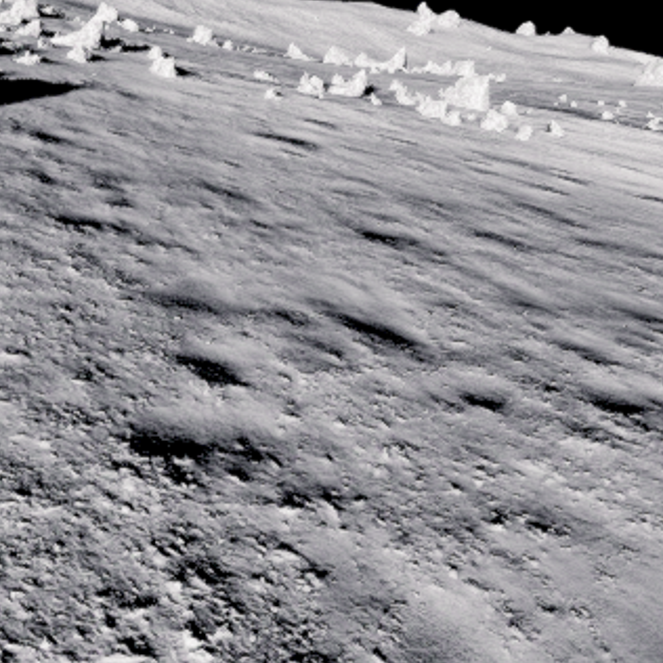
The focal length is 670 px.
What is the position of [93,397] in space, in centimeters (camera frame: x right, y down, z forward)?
(-164, 43, 454)

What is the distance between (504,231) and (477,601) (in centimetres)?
808

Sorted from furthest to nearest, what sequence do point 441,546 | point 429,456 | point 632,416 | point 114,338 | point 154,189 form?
point 154,189 > point 632,416 > point 114,338 > point 429,456 > point 441,546

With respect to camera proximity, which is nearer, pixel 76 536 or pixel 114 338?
pixel 76 536

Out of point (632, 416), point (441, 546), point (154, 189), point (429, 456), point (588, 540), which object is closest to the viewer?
point (441, 546)

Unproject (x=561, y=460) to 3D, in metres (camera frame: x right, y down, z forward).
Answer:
(1.67, 0.91, 5.33)

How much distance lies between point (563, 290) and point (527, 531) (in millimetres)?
5202

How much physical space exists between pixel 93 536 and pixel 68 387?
139 centimetres

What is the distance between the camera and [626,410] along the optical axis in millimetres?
6362

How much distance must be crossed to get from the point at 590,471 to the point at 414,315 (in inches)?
96.4

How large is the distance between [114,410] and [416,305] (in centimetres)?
389

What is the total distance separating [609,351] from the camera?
751cm

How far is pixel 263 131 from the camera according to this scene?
14.9 m

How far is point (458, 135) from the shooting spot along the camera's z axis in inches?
744

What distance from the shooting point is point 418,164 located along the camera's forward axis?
1454cm

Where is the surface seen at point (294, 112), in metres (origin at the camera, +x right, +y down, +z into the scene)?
(-1.04, -6.13, 18.00)

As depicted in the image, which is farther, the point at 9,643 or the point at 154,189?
the point at 154,189

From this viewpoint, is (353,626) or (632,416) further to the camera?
(632,416)

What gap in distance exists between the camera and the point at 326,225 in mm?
9377

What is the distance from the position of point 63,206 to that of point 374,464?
17.1ft

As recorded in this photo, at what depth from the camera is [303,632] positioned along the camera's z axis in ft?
11.0

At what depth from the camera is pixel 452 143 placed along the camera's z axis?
17.6 m

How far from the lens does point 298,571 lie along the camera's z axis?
368 centimetres
